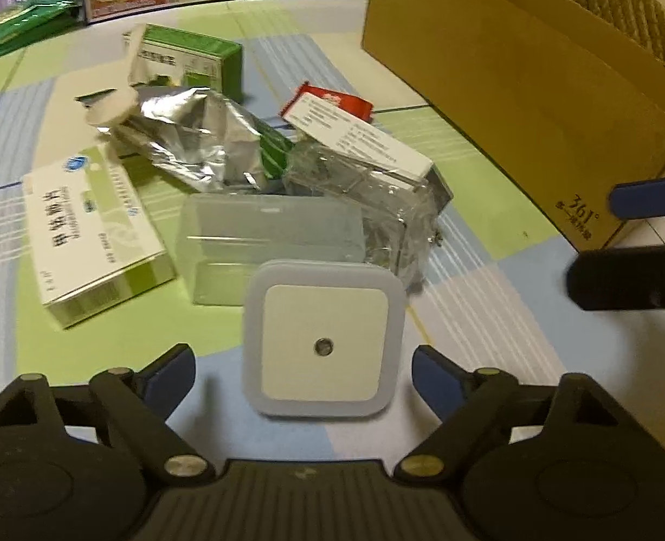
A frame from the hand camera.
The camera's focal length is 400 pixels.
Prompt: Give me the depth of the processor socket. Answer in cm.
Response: I can't find the processor socket in this picture.

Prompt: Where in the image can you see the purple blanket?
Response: I can't see the purple blanket here.

